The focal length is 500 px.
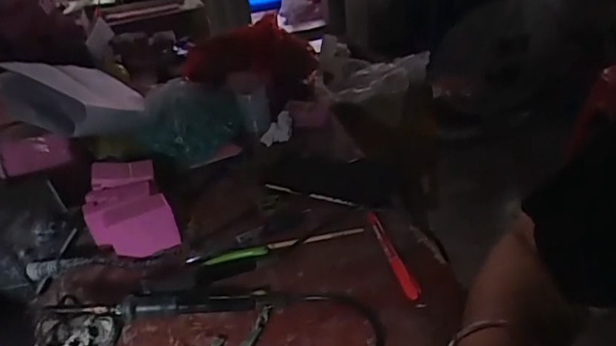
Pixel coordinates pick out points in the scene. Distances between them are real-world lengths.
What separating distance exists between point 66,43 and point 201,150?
1.312ft

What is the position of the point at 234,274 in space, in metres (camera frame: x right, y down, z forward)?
(-0.073, 0.101, 0.491)

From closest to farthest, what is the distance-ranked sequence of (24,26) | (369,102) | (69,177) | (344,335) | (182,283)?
(344,335), (182,283), (69,177), (24,26), (369,102)

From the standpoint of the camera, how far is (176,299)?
43.3 centimetres

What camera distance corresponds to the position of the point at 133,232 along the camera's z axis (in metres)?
0.535

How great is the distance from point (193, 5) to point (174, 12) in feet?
0.310

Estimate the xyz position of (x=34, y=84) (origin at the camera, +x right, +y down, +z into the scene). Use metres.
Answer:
(-0.357, -0.116, 0.646)

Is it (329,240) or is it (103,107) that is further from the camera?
(103,107)

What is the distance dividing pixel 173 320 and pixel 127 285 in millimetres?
97

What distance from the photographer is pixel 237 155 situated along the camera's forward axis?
0.723 meters

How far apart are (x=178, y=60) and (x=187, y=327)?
28.60 inches

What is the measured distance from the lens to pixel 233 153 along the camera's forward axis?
729 millimetres

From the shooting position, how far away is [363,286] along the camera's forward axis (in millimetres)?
461

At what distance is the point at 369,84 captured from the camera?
3.549 feet

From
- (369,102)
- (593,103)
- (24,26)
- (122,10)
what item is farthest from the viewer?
(122,10)

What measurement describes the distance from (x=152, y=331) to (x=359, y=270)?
0.201 m

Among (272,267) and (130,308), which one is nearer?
(130,308)

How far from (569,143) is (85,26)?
1422 mm

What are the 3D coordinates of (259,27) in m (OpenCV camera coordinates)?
(-0.087, -0.261, 0.895)

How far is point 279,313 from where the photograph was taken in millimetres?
443

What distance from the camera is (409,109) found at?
3.340ft

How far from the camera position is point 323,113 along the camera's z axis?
786mm

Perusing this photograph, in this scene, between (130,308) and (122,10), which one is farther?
(122,10)
